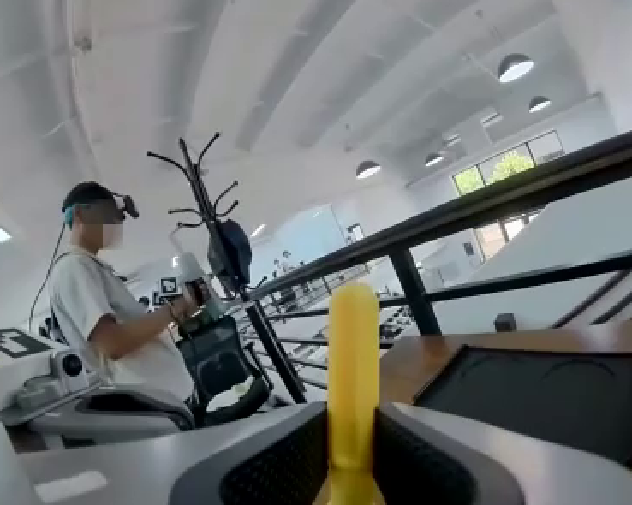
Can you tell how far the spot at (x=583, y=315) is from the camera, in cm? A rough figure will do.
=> 119
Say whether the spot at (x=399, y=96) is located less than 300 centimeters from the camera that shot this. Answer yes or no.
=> no
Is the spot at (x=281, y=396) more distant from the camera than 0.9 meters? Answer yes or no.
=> yes
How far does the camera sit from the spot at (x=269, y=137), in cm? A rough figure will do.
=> 473
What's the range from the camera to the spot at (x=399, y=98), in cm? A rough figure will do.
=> 438
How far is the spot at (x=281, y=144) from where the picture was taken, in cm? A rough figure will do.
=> 503
